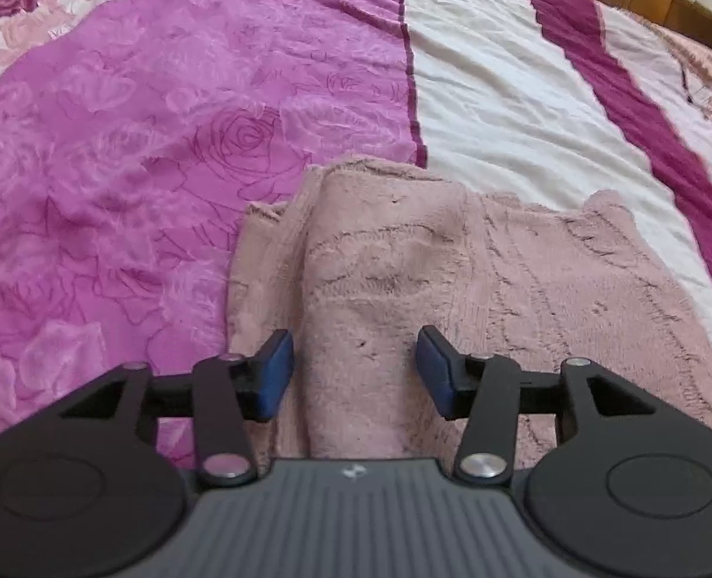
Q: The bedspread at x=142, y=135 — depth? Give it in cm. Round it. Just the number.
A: 26
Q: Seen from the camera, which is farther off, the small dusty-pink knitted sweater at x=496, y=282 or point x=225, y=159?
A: point x=225, y=159
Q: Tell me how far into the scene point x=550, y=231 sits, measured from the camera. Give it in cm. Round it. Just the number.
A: 23
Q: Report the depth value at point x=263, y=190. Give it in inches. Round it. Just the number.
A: 11
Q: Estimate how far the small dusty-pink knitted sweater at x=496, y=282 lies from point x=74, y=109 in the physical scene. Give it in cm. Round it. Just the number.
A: 33
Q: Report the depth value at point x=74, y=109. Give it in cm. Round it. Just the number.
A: 28
